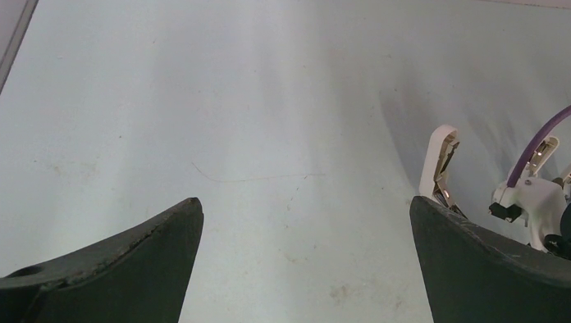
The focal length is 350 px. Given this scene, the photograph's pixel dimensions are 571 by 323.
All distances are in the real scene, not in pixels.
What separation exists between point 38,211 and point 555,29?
91.1 centimetres

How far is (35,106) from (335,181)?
37.8 centimetres

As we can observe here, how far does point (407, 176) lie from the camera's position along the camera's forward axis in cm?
45.9

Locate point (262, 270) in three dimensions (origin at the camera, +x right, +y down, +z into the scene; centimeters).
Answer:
(-2.5, 11.7, 38.2)

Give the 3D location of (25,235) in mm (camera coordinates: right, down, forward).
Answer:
(-262, 75, 375)

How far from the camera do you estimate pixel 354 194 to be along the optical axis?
1.433 feet

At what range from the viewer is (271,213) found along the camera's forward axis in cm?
41.3

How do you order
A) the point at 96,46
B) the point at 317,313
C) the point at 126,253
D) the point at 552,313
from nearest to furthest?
the point at 552,313
the point at 126,253
the point at 317,313
the point at 96,46

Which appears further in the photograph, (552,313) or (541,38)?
(541,38)

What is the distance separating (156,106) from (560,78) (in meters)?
0.680

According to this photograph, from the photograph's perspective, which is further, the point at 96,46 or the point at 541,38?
the point at 541,38

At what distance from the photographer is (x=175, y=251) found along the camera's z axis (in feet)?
0.398

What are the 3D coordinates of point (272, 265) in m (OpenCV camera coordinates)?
(-0.013, 0.113, 0.385)

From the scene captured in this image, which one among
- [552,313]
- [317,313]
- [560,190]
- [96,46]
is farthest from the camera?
[96,46]

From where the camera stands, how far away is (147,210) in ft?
1.313

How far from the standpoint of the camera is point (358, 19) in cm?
60.3

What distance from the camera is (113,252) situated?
0.091 metres

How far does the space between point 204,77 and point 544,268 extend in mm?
481

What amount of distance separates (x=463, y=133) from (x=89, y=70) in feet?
1.741

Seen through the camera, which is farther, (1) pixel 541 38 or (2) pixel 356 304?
(1) pixel 541 38

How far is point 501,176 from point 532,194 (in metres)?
0.199

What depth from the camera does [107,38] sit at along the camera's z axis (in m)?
0.514

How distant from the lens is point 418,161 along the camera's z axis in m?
0.473
